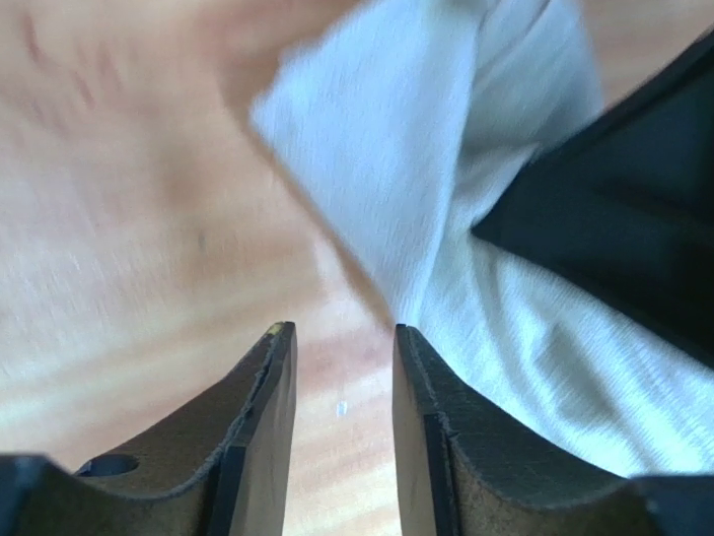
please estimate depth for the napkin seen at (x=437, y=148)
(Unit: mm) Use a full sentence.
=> From where the picture was taken, the napkin seen at (x=437, y=148) is about 164mm away.
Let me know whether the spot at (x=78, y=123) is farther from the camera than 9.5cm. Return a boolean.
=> True
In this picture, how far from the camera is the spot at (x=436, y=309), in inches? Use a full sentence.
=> The z-distance from the camera to the spot at (x=436, y=309) is 7.4in.
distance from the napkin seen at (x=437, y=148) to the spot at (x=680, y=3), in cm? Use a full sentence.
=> The 3D distance between the napkin seen at (x=437, y=148) and the spot at (x=680, y=3) comes to 9.8cm.
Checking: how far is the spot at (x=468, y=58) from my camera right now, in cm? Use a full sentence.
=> Along the camera's viewing axis, the spot at (x=468, y=58) is 15.9cm out.
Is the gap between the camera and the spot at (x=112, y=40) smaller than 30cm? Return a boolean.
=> True
